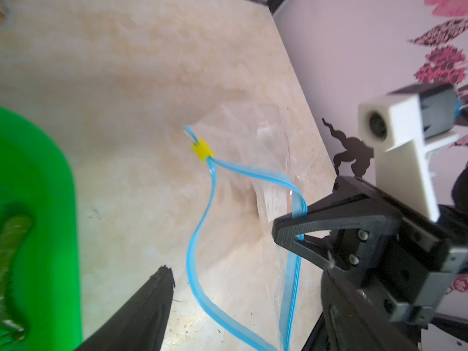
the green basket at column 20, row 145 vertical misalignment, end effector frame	up by 3.7 cm
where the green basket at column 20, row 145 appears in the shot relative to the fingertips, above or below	above
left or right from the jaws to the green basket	left
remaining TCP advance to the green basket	7.4 cm
